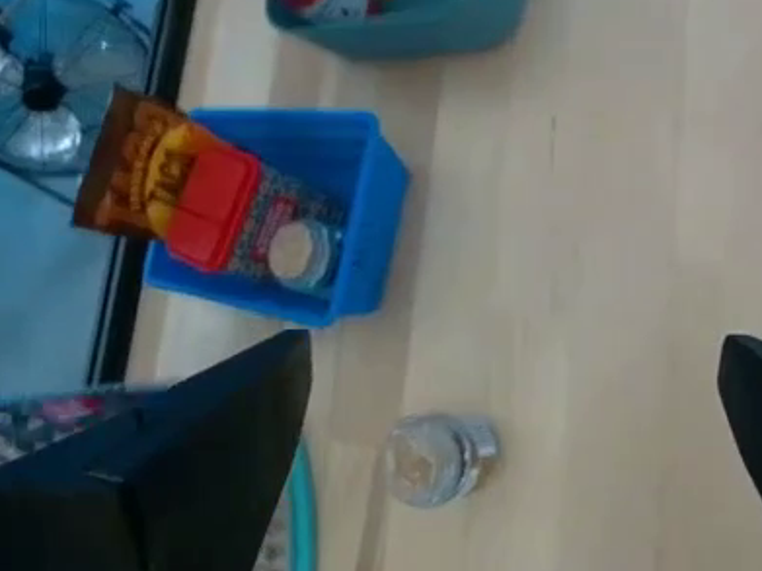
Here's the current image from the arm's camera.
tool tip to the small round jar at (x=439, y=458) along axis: 137 mm
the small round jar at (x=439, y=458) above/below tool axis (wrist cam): Down: 129 mm
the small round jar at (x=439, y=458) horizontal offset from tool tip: Left: 17 mm
